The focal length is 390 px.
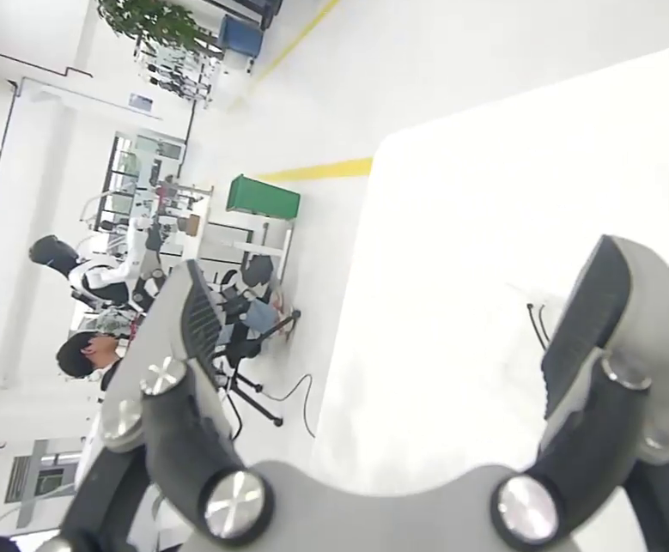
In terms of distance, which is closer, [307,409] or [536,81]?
[536,81]

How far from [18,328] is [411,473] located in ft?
22.719

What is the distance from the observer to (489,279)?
38.3cm

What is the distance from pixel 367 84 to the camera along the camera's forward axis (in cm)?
218.1

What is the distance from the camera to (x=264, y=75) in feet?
14.757

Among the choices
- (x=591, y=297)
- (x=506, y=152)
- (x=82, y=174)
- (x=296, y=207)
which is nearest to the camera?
(x=591, y=297)

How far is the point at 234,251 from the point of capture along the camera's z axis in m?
3.524

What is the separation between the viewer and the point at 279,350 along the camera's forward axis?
2.766 m

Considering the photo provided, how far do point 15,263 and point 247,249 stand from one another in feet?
14.967

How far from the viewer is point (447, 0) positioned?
1.589 metres

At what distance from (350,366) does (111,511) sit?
53.6cm

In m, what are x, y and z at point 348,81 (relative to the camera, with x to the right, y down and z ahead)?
(0.101, -1.308, 2.439)

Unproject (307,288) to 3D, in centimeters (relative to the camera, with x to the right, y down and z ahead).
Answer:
(-14.7, 6.5, 252.9)

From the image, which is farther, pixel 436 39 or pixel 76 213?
pixel 76 213

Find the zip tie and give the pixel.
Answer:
(536, 321)

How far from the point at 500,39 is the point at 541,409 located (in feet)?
4.776

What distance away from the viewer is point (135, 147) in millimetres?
5894

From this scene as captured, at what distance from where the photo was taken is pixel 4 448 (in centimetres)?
580.7
